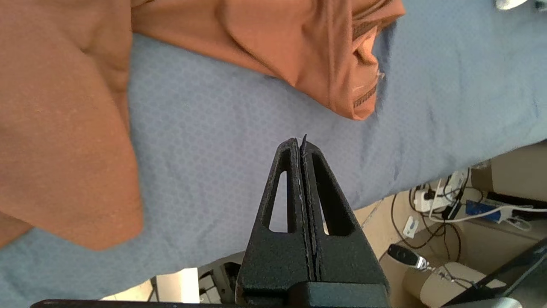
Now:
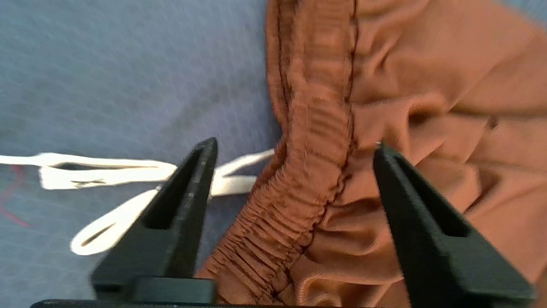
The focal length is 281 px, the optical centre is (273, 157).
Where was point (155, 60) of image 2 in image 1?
out of view
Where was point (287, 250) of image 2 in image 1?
out of view
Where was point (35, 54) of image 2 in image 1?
out of view
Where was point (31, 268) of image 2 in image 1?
out of view
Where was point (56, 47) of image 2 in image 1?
out of view
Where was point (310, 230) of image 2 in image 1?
out of view
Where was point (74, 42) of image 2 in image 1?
out of view
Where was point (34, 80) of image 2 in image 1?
out of view
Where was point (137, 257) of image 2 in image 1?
on the gripper
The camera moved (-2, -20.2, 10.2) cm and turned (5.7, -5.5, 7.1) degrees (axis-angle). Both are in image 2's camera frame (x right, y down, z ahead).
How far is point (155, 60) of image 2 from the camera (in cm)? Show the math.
Match in image 1: out of view, so can't triangulate
Depth ≈ 14.7 cm
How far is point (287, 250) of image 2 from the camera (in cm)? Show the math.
Match in image 1: out of view, so can't triangulate
Depth ≈ 15.6 cm
